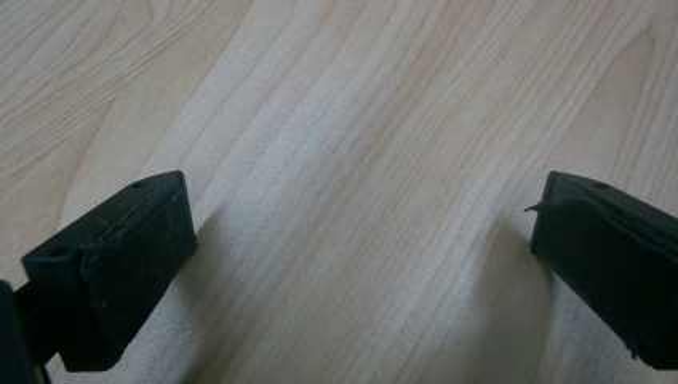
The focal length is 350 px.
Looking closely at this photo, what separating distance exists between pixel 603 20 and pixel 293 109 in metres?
0.122

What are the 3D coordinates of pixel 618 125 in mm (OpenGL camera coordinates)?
(91, 22, -112)

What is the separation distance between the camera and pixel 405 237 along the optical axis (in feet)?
0.319

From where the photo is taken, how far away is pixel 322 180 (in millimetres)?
103

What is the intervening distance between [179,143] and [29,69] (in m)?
0.063

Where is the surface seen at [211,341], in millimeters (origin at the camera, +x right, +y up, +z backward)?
(-32, -37, -86)

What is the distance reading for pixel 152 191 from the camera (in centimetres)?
7.1

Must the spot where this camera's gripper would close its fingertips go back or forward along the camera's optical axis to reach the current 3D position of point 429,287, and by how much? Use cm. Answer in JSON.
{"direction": "back", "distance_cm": 1.9}

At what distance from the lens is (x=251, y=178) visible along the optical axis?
4.06 inches

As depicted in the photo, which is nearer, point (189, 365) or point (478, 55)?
point (189, 365)

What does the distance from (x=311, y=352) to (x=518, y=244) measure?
0.064 metres

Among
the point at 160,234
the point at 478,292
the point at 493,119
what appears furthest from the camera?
the point at 493,119

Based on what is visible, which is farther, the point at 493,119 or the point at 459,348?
the point at 493,119

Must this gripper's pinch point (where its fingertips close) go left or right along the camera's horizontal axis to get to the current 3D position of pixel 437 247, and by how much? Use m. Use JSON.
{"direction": "right", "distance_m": 0.017}

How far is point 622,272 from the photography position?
0.207 feet

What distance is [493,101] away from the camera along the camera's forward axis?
11.5 cm

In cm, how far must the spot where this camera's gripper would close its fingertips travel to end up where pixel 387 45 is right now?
5.6

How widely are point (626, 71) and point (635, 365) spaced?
3.77 inches

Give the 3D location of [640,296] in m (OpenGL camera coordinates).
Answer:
(0.053, -0.018, -0.060)

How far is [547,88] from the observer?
0.117 metres

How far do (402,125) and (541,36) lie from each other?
0.067 m

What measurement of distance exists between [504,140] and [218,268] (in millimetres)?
94

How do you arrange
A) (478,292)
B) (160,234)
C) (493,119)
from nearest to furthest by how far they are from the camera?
(160,234)
(478,292)
(493,119)

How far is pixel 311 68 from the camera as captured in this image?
119mm

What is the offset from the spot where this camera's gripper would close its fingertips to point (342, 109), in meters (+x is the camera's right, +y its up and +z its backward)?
(-0.009, 0.029, -0.001)

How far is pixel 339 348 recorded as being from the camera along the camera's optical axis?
0.283 feet

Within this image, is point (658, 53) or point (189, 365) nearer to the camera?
point (189, 365)
